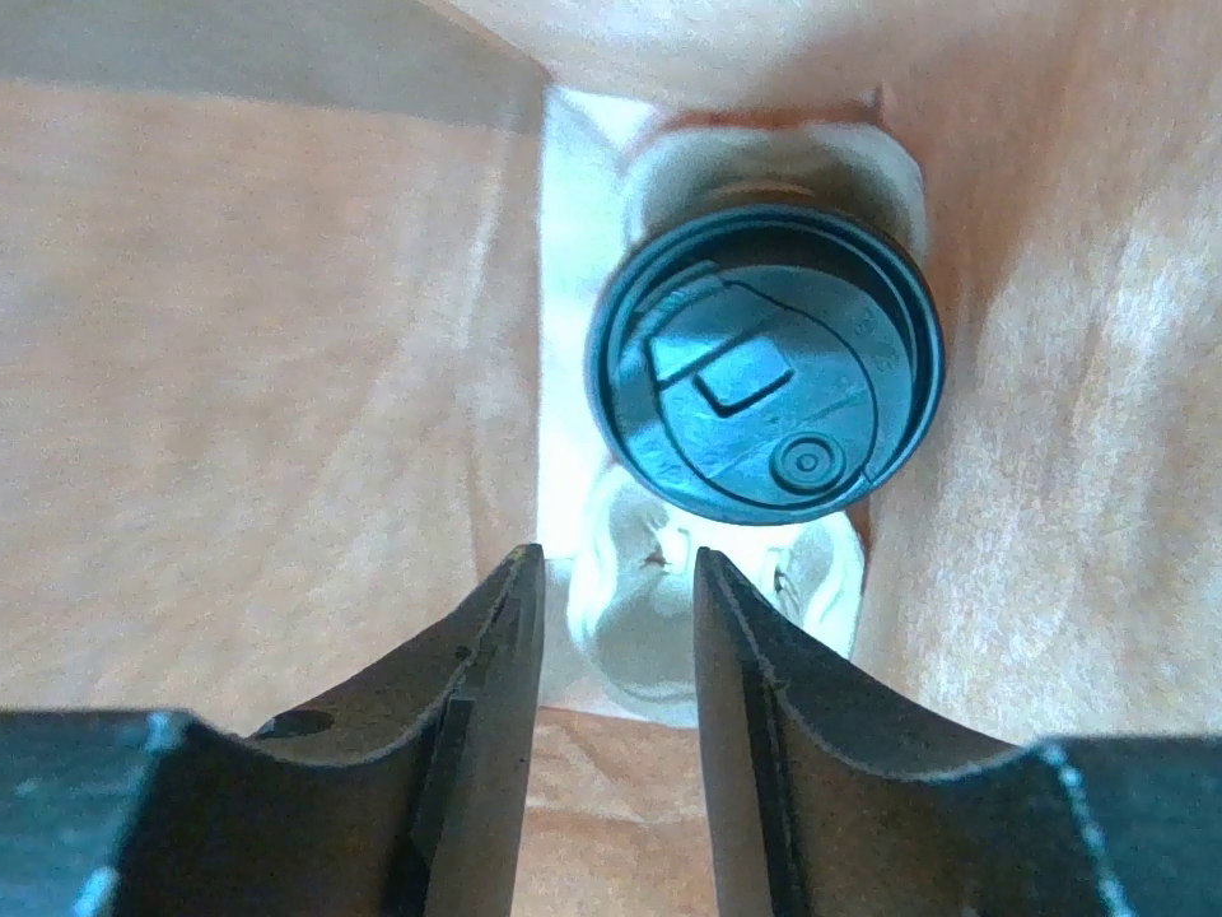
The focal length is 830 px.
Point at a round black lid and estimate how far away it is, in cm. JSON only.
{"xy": [766, 348], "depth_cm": 20.4}
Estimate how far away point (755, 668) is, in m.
0.092
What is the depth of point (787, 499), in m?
0.217
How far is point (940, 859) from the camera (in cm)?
4.3
